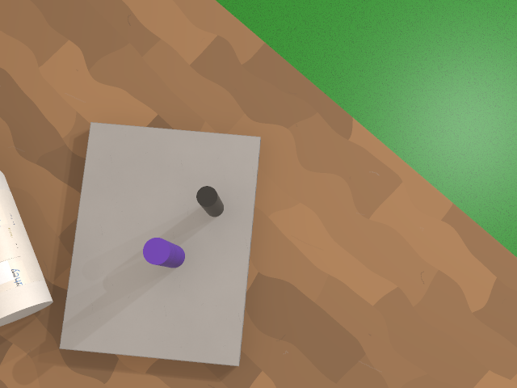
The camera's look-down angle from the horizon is 81°.
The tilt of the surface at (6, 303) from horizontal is 12°.
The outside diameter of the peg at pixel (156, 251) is 0.016 m.
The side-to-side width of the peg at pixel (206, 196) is 0.013 m.
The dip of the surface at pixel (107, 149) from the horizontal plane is 0°.
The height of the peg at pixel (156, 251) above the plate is 0.065 m.
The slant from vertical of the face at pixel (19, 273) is 43°.
